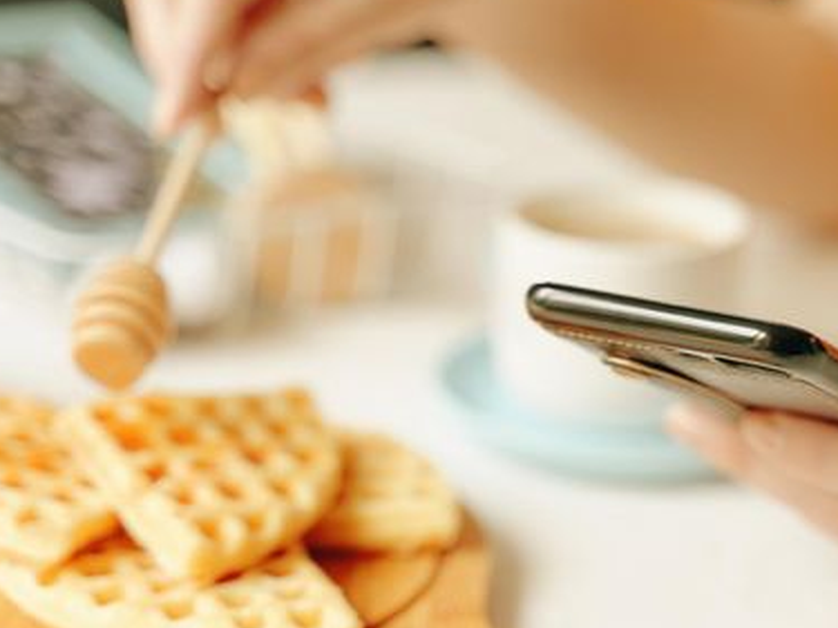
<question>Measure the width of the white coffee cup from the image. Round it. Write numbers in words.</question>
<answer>nine centimetres</answer>
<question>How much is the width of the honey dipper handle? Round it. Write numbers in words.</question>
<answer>one centimetre</answer>
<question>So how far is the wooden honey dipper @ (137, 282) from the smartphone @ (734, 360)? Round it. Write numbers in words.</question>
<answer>twenty-two centimetres</answer>
